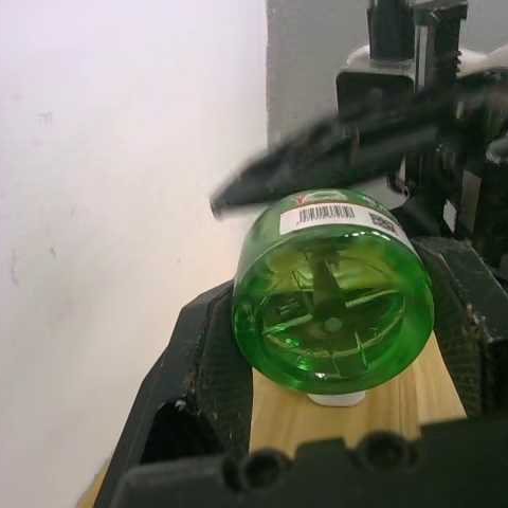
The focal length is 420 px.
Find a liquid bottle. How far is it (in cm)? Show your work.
Pixel: (331, 302)
Edge pixels: (267, 209), (382, 383)
Size in the image = sqrt((382 - 267)**2 + (383 - 209)**2) = 209 px
Actual size ~ 5.0 cm
Distance from the camera = focal length * actual size / size in the image = 420 * 5.0 / 209 = 10.0 cm
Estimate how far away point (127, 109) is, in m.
0.263
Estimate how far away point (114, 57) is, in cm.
24.0
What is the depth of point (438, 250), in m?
0.092
